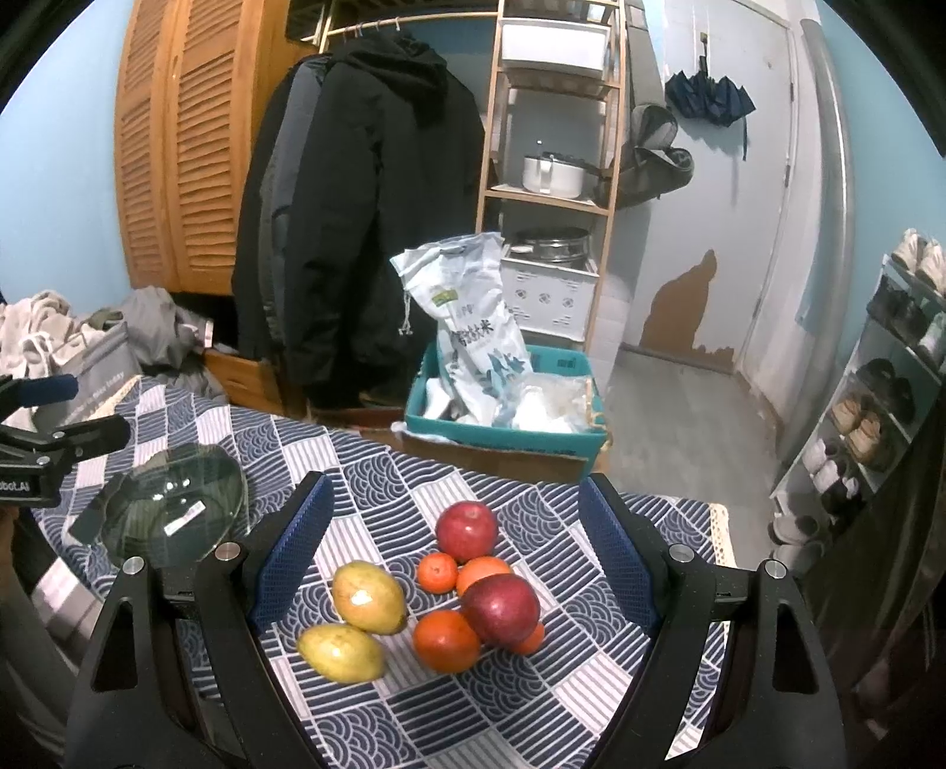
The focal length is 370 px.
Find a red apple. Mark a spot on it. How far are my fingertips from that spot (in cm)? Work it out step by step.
Where the fingertips would meet: pixel (460, 483), depth ≈ 12.9 cm
Red apple: pixel (467, 530), depth ≈ 36.1 cm
Forward = object depth − fingertip depth = 36.1 − 12.9 = 23.2 cm
Right of the fingertips ≈ 1.0 cm
Down from the fingertips ≈ 11.8 cm
Distance = √(forward² + right² + down²) = √(23.2² + 1.0² + 11.8²) = 26.0 cm
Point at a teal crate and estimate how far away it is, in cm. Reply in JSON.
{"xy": [547, 359], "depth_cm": 79.5}
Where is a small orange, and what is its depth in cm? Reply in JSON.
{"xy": [438, 567], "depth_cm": 33.9}
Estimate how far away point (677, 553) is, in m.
0.071
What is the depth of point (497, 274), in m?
0.686
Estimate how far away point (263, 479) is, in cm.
44.5
